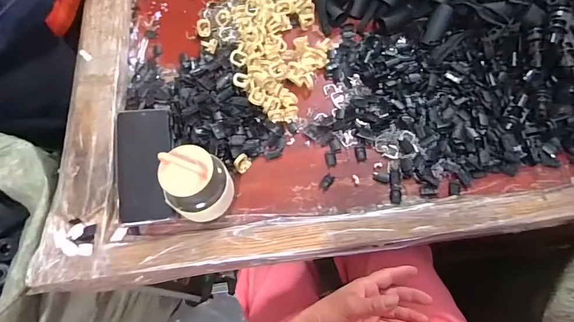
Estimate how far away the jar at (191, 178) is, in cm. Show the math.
Edge pixels: (195, 145), (195, 221)
True size ≈ 9.3 cm
Apparent size = 221 - 145 = 76 px
Focal length ≈ 360 px
Depth = focal length · true size / apparent size = 360 · 9.3 / 76 = 44.1 cm
